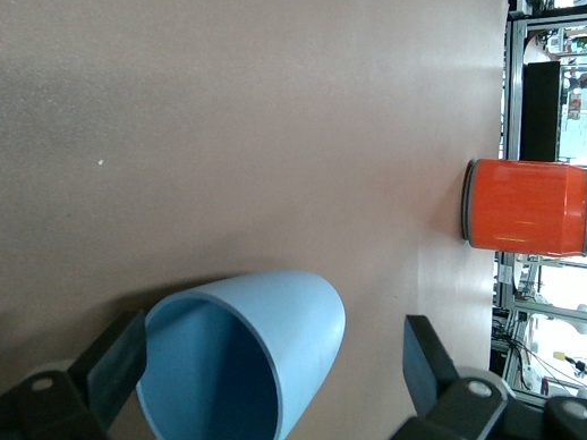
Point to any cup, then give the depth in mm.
(244, 361), 230 mm

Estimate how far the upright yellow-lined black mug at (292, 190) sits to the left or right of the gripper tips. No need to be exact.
Not in view

